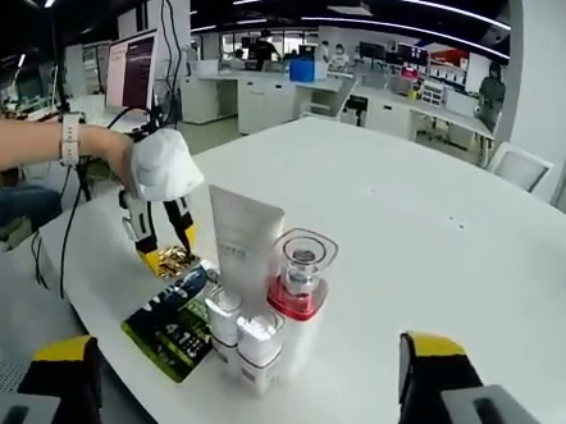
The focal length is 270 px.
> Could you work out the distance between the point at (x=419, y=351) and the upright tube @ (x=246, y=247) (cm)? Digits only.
13.3
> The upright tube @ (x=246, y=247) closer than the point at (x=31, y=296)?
Yep.
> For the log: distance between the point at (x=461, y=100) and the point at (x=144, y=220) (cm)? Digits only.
297.5
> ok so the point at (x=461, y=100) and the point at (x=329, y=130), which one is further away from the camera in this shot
point at (x=461, y=100)
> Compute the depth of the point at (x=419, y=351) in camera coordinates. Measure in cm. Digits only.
8.2
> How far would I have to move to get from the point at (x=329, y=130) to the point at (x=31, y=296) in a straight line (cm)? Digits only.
104.9
